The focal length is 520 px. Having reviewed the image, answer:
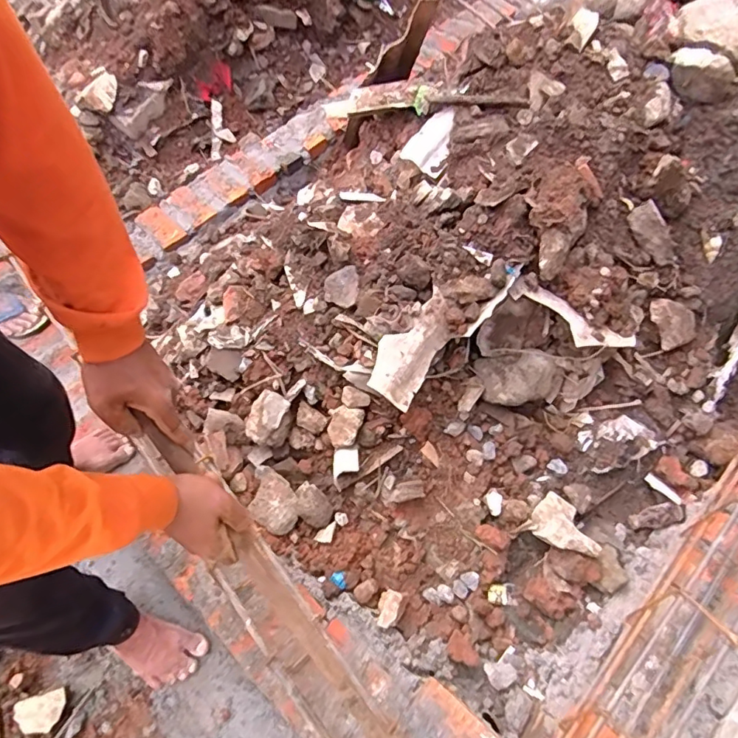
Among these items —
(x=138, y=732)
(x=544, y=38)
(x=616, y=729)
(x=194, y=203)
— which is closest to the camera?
(x=616, y=729)

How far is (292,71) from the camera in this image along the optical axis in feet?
5.753

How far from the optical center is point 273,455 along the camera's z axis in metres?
1.047

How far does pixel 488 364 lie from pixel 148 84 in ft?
4.279

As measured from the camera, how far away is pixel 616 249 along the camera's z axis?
979mm

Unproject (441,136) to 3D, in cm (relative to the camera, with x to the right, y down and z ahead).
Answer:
(14.9, -47.7, 105.5)

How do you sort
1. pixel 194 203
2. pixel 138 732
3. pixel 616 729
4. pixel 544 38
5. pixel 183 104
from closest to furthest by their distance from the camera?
pixel 616 729, pixel 138 732, pixel 544 38, pixel 194 203, pixel 183 104

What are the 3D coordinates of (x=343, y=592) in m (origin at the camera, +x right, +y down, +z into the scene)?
(-0.047, 0.415, 0.958)

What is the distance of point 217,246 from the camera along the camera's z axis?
4.482 feet

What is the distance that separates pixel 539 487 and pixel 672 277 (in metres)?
0.481

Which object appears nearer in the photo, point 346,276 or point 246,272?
point 346,276

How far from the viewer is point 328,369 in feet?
3.239

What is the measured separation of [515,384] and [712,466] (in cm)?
47.6

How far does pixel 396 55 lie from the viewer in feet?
3.979

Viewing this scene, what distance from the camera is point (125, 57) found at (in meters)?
1.487

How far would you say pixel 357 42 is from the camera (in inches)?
72.19

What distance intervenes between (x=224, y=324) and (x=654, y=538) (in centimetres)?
96.1

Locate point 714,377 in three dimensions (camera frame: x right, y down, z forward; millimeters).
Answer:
(714, 18, 1066)

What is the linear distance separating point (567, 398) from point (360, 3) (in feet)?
5.140

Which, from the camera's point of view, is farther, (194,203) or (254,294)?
(194,203)

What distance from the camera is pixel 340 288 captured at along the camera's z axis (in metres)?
0.960

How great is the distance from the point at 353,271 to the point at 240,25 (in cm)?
115.6

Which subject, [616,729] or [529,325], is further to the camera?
[529,325]
